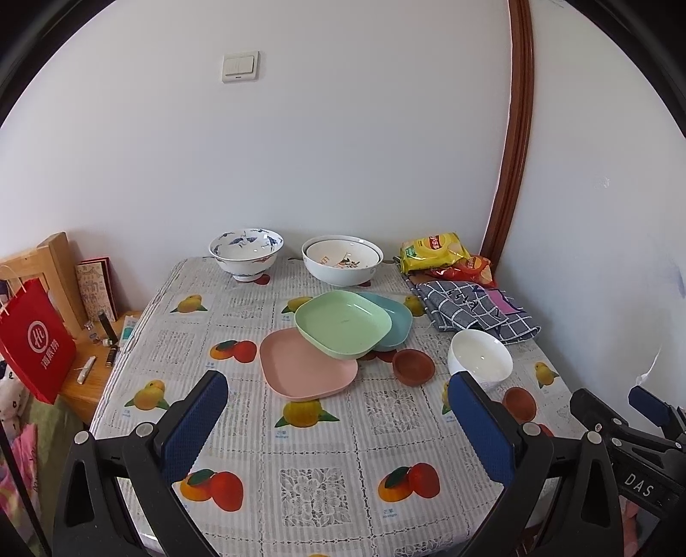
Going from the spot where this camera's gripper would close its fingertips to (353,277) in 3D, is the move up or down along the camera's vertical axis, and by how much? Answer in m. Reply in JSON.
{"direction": "up", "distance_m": 0.080}

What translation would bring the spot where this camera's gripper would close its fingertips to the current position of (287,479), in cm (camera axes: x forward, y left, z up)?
(12.9, 6.2, -18.3)

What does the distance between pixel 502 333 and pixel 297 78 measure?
761mm

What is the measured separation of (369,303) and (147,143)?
70.6 centimetres

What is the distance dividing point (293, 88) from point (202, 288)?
533 millimetres

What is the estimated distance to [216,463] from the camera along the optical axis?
25.8cm

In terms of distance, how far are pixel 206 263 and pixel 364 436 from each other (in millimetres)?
586

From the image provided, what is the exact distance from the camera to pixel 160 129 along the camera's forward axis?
0.463 m

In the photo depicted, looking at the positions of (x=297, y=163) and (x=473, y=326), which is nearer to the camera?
(x=473, y=326)

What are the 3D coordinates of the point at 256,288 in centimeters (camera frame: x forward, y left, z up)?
(57.6, 18.5, 2.1)

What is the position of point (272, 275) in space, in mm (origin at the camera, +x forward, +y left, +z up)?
(629, 162, 55)

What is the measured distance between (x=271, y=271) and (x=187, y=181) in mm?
341

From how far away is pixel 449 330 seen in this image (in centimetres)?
50.8

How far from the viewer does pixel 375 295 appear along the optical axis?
1.794ft

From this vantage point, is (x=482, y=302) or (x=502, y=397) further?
(x=482, y=302)

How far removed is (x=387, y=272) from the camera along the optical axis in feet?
2.286

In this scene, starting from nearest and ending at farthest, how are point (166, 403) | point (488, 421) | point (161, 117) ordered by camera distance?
point (488, 421)
point (166, 403)
point (161, 117)

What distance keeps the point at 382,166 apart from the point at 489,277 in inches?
16.01

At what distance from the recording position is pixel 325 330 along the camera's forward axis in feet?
1.451

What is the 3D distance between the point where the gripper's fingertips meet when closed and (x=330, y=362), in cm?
28.9

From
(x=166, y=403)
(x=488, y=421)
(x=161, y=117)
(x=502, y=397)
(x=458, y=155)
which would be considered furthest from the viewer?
(x=458, y=155)

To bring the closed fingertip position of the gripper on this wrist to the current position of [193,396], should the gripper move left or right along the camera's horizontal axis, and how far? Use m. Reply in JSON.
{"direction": "left", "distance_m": 0.053}

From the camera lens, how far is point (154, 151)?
19.39 inches

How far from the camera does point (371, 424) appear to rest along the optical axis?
0.337 meters

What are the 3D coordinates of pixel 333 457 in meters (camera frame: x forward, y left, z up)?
(0.291, 0.007, -0.201)

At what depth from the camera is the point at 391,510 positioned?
23.4cm
